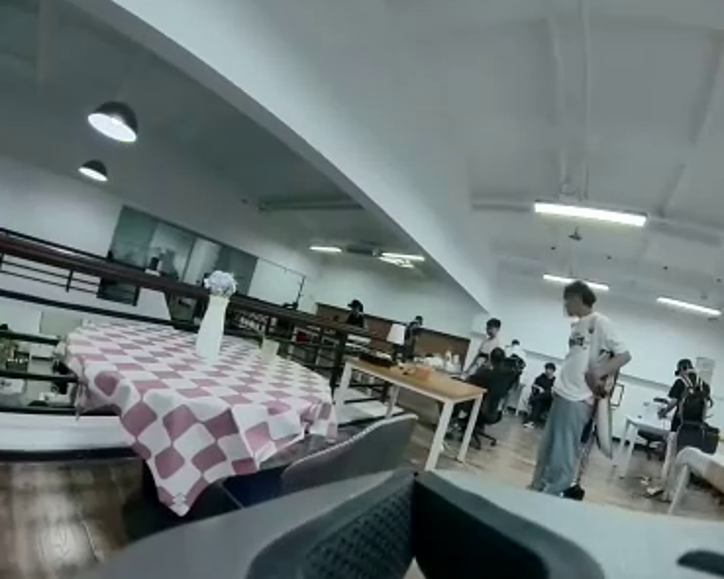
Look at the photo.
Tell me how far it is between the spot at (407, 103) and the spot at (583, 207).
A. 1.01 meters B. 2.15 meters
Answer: B
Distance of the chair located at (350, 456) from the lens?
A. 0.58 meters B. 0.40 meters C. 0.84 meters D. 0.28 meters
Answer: A
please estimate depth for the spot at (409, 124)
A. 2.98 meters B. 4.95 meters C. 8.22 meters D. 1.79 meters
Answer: A
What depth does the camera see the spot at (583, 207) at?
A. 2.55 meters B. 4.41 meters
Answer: A
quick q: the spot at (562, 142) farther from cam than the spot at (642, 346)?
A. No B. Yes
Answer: A
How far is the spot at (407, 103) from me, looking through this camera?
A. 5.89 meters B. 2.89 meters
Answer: B
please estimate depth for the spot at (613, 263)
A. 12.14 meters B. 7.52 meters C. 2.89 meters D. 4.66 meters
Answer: D
